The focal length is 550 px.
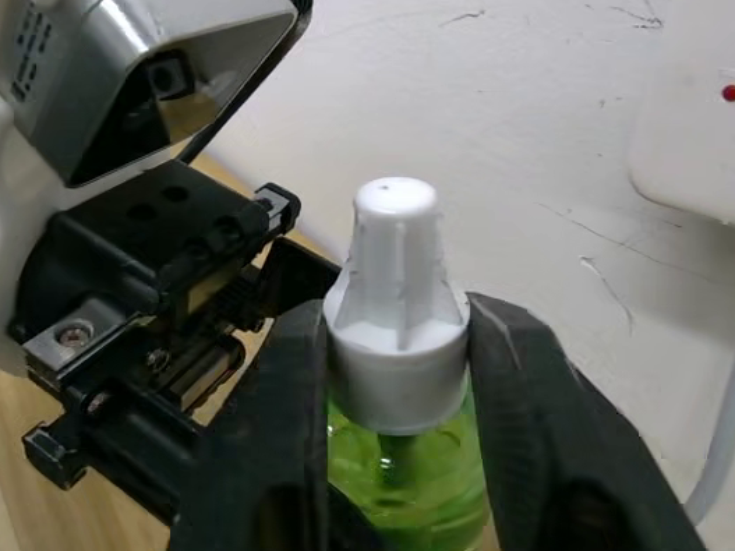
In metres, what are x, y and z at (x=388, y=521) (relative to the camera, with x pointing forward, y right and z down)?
(0.106, 0.004, 0.047)

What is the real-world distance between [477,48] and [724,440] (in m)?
0.192

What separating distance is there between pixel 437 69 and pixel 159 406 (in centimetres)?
22.1

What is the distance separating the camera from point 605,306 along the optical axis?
248 millimetres

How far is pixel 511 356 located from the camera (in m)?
0.077

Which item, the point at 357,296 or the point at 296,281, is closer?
the point at 357,296

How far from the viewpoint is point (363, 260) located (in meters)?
0.088

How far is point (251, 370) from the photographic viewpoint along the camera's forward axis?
0.074 metres

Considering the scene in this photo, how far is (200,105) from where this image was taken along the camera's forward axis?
0.112 metres

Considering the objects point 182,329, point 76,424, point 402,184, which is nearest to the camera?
point 402,184

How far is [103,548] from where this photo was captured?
236 mm

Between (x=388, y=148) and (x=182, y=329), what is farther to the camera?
(x=388, y=148)

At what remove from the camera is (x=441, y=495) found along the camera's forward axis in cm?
10.5

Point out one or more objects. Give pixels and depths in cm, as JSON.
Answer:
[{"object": "white cap", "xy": [395, 299], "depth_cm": 8.8}]

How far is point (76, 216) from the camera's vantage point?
0.376 ft

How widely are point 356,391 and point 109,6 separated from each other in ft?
0.230

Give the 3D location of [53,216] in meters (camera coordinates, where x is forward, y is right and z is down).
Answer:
(0.114, -0.067, -0.012)

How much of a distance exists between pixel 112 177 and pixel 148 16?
0.053 m
